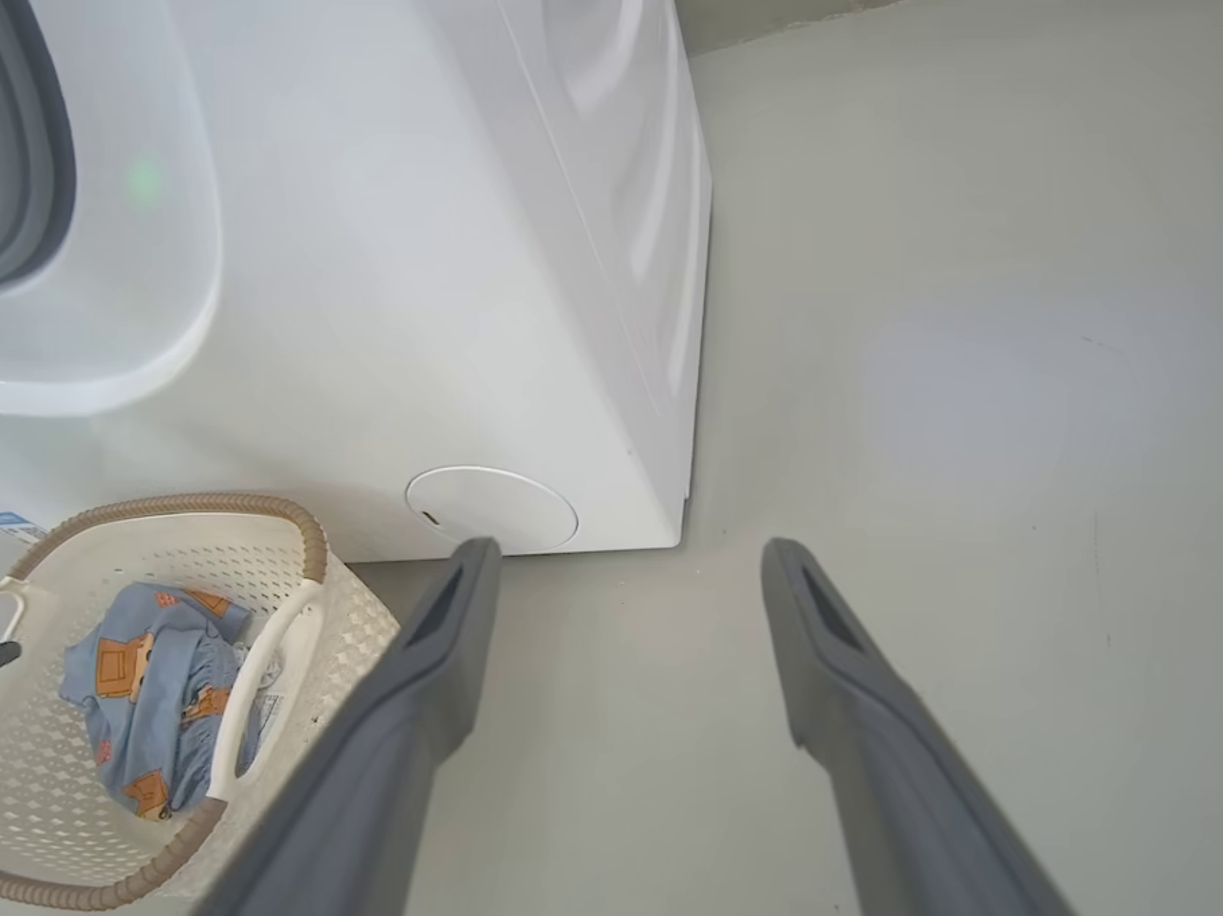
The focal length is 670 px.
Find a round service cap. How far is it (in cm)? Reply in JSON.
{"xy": [491, 510], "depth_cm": 41.3}
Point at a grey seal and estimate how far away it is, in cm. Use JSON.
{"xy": [38, 143], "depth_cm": 25.2}
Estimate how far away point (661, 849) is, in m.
0.355
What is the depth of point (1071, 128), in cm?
57.3
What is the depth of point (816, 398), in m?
0.495
